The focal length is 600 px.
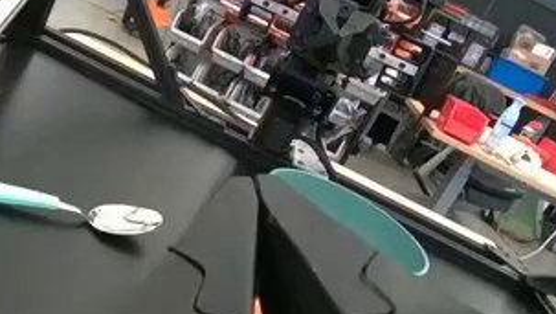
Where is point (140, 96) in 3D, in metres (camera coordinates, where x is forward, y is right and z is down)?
(0.754, -0.181, -0.079)

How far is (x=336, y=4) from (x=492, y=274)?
1.411ft

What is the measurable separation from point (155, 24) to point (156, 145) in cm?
18.4

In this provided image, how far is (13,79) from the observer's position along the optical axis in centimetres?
61.8

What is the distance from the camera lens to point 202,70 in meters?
2.444

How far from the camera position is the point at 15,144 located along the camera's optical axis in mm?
497

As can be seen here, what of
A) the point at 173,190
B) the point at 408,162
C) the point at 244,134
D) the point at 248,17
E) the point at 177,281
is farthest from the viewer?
the point at 408,162

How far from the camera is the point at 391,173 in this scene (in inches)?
138.27

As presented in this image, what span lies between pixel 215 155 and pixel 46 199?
31.3 cm

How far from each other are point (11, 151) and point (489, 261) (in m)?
0.618

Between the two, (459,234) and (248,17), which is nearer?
(459,234)

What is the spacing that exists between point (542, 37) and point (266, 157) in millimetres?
4341

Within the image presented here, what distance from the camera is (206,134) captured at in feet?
2.500

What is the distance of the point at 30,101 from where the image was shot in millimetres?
588

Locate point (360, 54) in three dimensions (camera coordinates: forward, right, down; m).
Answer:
(0.583, 0.077, -0.100)

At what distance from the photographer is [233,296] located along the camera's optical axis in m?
0.064

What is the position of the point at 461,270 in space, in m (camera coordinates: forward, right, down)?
(0.784, 0.220, 0.138)

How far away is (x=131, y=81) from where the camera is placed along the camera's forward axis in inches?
30.31

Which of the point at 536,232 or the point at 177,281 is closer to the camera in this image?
the point at 177,281

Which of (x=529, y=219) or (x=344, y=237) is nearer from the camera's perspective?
(x=344, y=237)

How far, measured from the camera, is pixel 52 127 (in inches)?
22.22

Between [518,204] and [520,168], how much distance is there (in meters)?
1.304

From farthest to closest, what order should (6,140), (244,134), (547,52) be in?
(547,52) > (244,134) > (6,140)
